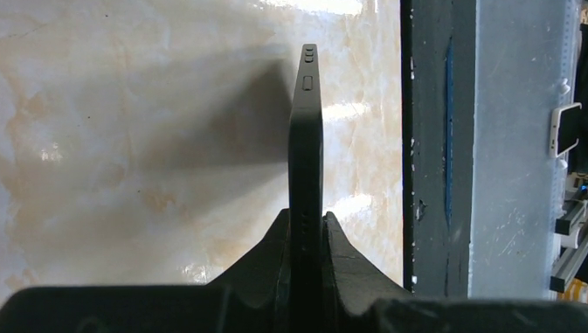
- sensor-to-spot at pixel [556, 110] distance: 23.2 in.
- camera-nearest of the spot at pixel [526, 196] and the black phone at pixel [305, 137]: The black phone at pixel [305, 137].
- 3D distance between the spot at pixel [556, 110] and the black phone at pixel [305, 137]: 26.1 in.
- farther from viewpoint the spot at pixel [486, 110] vs the spot at pixel [404, 265]: The spot at pixel [486, 110].
- closer to viewer the spot at pixel [93, 205] vs the spot at pixel [547, 180]: The spot at pixel [93, 205].
- viewer distance to the spot at pixel [122, 65]: 6.2 in.
